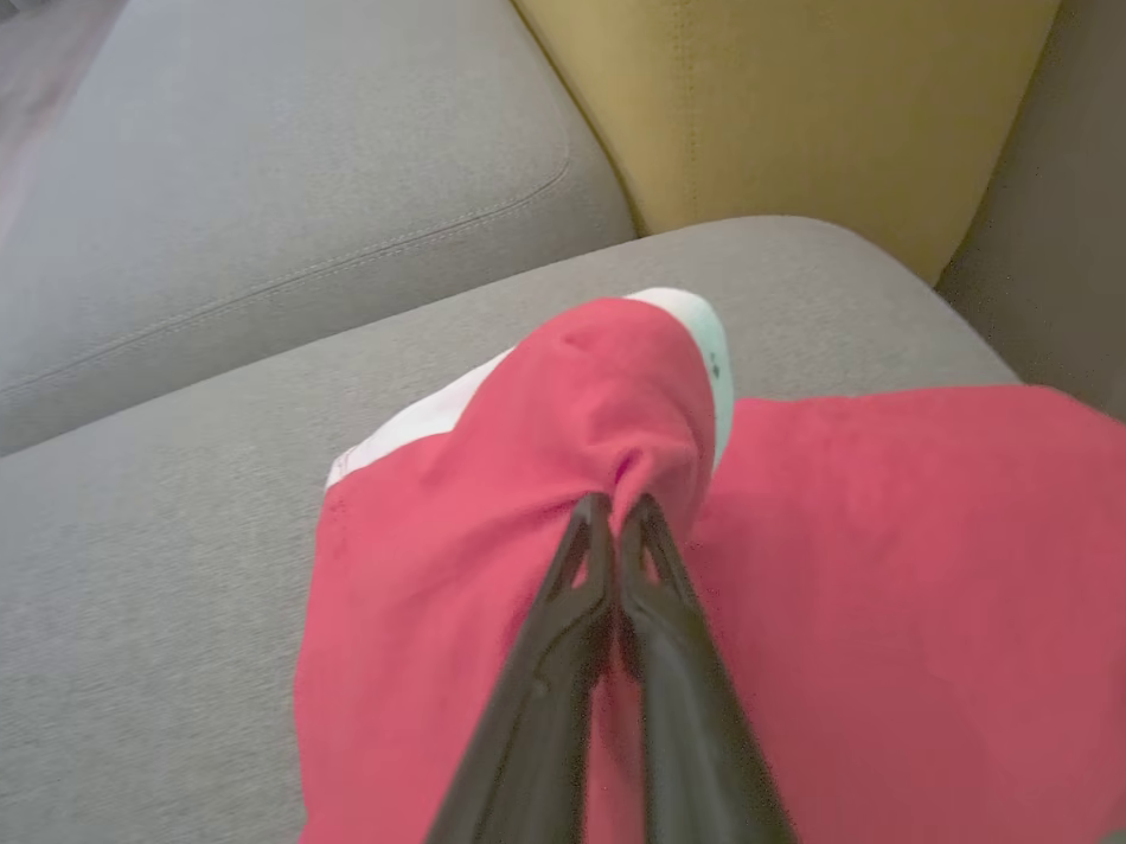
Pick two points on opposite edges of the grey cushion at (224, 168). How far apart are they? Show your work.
Physical size ≈ 50.0 cm
Opposite edges: (9, 243), (543, 59)
Size in the image = √((543 − 9)² + (243 − 59)²) = 565 px
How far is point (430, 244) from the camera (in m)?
0.432
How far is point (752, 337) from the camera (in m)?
0.285
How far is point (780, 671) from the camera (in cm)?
17.0
